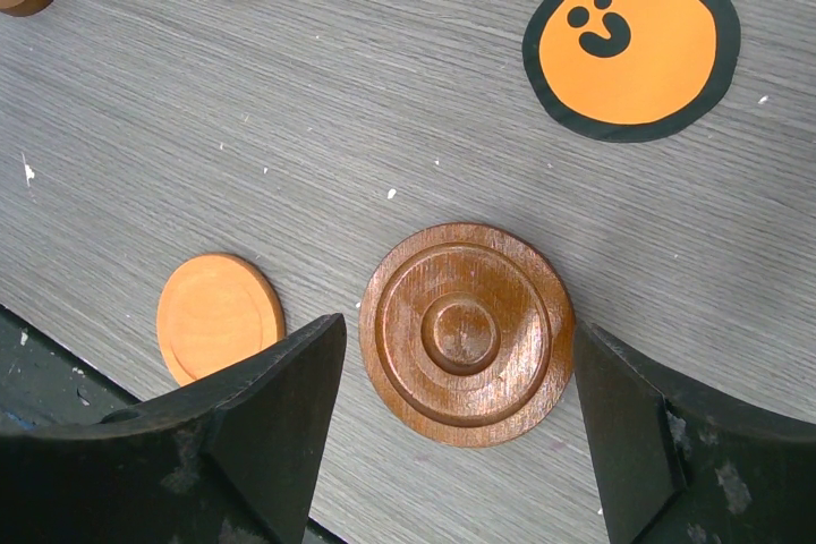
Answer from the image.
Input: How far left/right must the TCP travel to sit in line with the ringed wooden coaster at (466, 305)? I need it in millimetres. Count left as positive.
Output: -4
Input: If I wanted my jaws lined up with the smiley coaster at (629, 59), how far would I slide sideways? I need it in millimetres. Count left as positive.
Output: -76
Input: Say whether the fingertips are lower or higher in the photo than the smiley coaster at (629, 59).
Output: lower
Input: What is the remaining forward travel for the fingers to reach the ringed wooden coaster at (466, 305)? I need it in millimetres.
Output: 57
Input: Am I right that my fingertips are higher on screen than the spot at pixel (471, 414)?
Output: yes
